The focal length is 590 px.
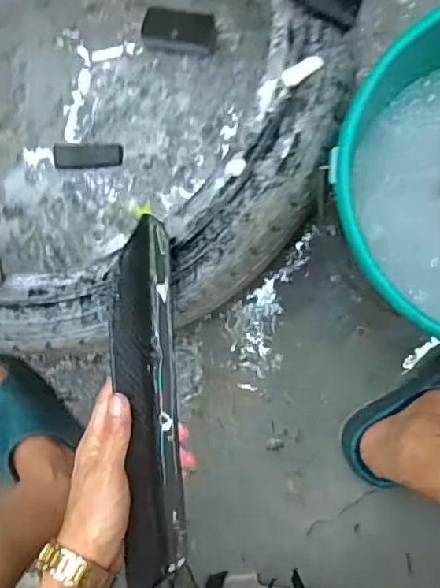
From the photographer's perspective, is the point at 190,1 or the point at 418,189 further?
the point at 190,1

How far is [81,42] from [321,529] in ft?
2.19

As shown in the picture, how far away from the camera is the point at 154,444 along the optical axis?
45.4 cm

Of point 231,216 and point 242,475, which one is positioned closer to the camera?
point 231,216

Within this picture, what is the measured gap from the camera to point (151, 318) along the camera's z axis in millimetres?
463

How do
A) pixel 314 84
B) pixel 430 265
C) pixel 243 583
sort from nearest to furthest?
pixel 314 84
pixel 430 265
pixel 243 583

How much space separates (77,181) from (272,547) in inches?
20.34

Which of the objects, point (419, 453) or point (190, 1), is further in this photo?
point (190, 1)

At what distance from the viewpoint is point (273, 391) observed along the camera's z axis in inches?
28.68

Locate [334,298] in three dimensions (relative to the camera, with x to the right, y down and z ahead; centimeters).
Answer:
(14.0, 0.6, 72.2)

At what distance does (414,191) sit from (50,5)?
20.14 inches

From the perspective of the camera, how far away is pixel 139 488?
1.458ft

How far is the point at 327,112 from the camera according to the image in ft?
1.65

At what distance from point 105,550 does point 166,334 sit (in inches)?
6.51

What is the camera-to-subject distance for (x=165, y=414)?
0.46 m

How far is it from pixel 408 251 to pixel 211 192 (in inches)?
7.83

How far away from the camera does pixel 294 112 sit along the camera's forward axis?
1.625 feet

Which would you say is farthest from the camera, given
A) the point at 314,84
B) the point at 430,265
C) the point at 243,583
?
the point at 243,583

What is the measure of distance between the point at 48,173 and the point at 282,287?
32.8cm

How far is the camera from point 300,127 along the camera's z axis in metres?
0.50

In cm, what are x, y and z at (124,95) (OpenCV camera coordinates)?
(-11.8, -24.5, 74.5)

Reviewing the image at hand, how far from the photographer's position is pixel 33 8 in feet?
2.49

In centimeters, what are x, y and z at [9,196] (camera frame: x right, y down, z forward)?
(-26.9, -12.4, 76.2)
